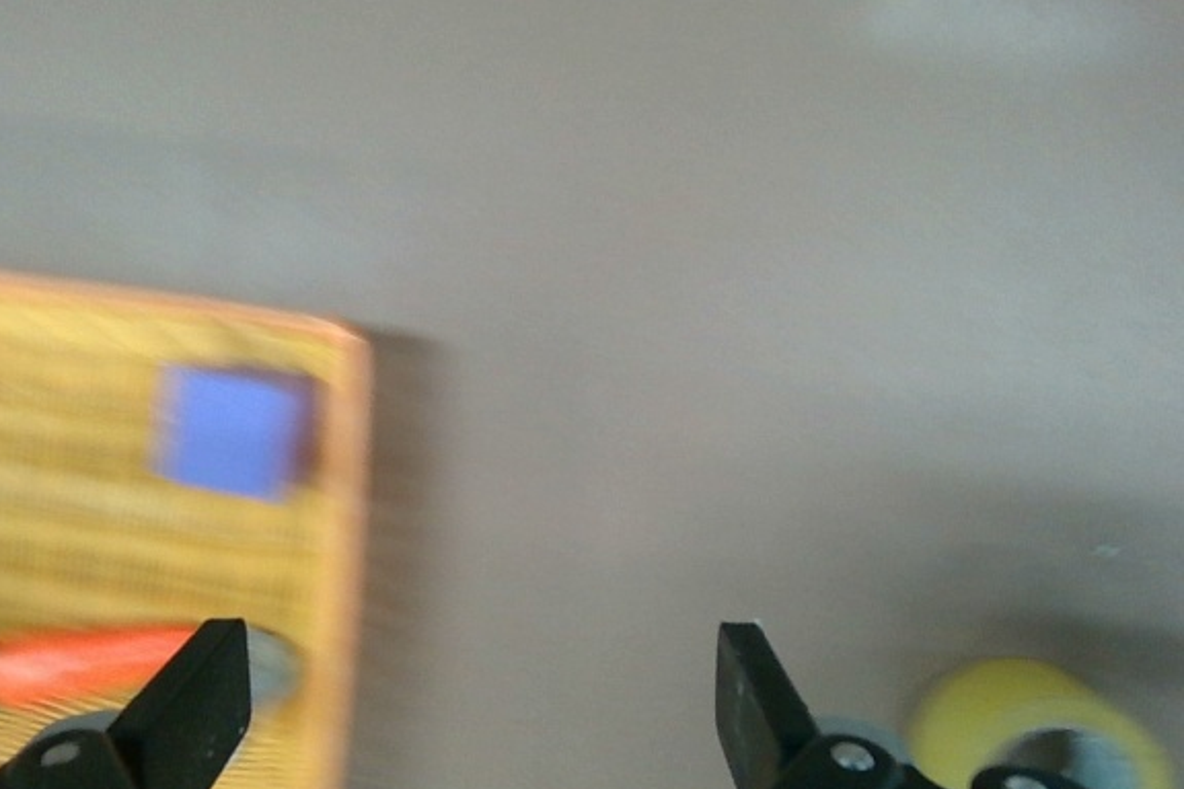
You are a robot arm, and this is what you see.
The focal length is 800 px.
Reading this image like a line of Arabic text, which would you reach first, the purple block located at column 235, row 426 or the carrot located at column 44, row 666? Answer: the purple block
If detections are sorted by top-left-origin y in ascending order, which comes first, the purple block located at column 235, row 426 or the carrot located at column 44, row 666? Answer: the purple block
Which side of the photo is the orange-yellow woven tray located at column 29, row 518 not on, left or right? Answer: right
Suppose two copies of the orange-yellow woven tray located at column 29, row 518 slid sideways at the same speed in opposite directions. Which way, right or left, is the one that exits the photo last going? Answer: right
